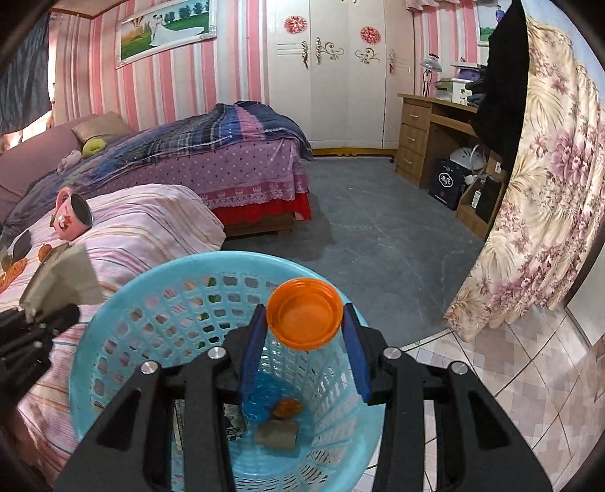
What's the z-distance of the spot at pixel [339, 378] from the camera? (Unit: inches) No need to be exact. Leave out the unit.
7

Which one is closer to the lens, the spot at pixel [382, 67] or the spot at pixel [192, 195], in this image?
spot at pixel [192, 195]

Depth estimate for the spot at pixel [336, 283], please. (Unit: inches) No need to be exact. Leave out the unit.
34

In this picture, how far from the camera is the spot at pixel [183, 241]? (Unit: inches) No need to be exact. Leave out the unit.
16

Please tell me the depth of the spot at pixel [174, 281] as seen from the camera. (Unit: inches) No need to be exact. Leave out the unit.
8

